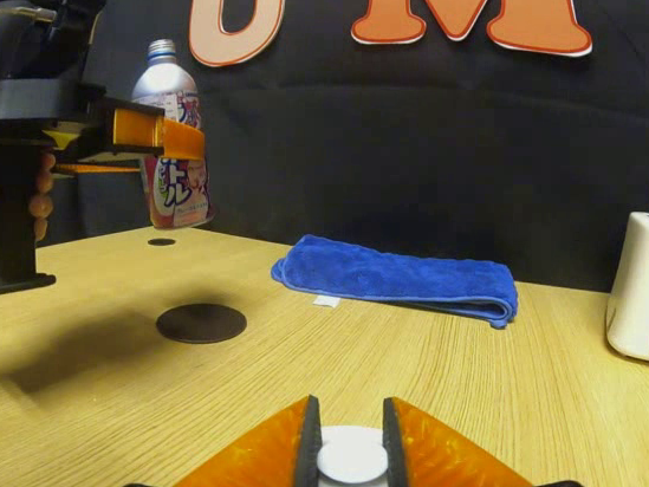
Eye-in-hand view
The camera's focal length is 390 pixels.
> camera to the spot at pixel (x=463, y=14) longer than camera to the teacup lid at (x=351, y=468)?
yes
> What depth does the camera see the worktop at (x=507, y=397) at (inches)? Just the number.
10.1
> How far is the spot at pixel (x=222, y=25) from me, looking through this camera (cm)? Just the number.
63.6
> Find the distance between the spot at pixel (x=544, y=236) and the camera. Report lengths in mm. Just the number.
502
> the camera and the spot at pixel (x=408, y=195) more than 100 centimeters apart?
no
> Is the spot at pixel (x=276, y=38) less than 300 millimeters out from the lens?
no
